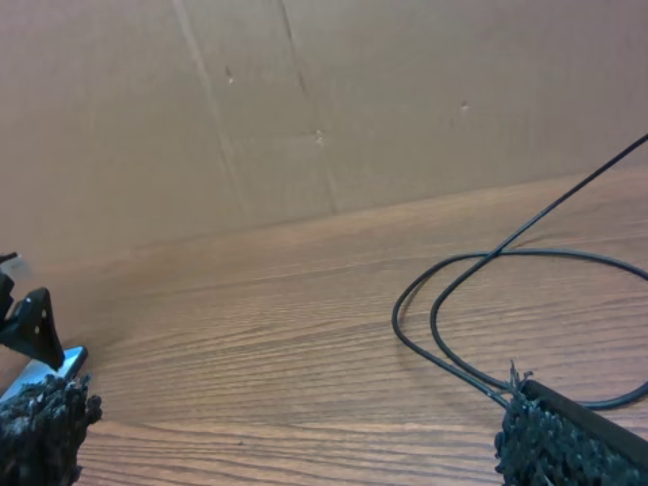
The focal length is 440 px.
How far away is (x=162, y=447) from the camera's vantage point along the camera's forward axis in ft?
1.102

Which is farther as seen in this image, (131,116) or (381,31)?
(131,116)

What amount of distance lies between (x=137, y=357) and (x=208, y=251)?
0.226 meters

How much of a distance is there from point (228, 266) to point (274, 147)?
17.9 cm

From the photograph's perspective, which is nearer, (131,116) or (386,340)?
(386,340)

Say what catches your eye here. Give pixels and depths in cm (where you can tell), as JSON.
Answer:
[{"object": "cardboard wall", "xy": [343, 95], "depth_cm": 56.5}, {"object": "cable", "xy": [548, 253]}]

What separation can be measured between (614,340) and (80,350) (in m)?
0.497

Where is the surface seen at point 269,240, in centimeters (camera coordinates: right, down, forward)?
(-7.9, -0.3, 62.5)

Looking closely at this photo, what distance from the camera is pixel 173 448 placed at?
0.332m

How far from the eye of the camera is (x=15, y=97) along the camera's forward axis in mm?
647

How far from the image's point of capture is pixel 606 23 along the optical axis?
0.483 metres

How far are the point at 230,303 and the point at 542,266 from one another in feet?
1.063

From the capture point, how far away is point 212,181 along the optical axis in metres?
0.657

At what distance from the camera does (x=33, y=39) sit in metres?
0.600

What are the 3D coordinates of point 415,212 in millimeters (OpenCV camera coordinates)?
(118, -40, 579)

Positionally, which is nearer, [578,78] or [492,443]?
[492,443]

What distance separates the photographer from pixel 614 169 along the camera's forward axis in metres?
0.539

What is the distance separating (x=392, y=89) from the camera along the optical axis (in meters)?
0.552
